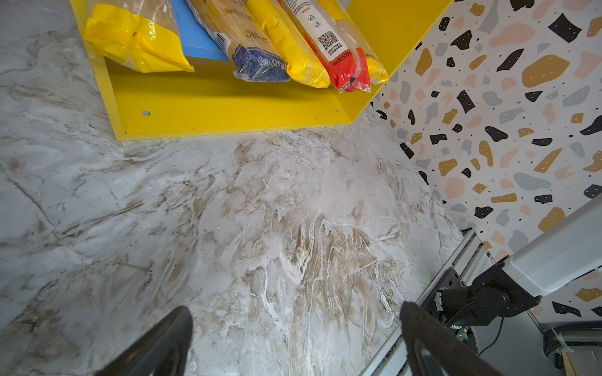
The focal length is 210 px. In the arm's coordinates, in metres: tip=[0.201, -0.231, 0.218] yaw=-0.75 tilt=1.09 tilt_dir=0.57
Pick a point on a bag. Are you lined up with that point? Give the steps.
Bag: pixel (132, 32)
Spot straight below the gripper: (219, 335)
Gap right in the image: about -0.132 m
Gap up in the image: about 0.196 m
Image right, in the arm's axes = (cos(yaw), sin(yaw)) = (cos(-0.75), sin(-0.75)) = (0.732, -0.682)
Image up, in the arm's axes = (-sin(yaw), cos(yaw)) = (0.682, 0.732)
Move = gap right * image right + gap up * image up = -0.132 * (0.732, -0.682) + 0.196 * (0.682, 0.732) = (0.037, 0.233) m
New position = tip + move = (0.201, -0.231) + (0.037, 0.233) = (0.238, 0.002) m
Distance to move = sqrt(0.037^2 + 0.233^2) = 0.236 m
Lined up (within 0.02 m)? 0.236 >= 0.02, so no
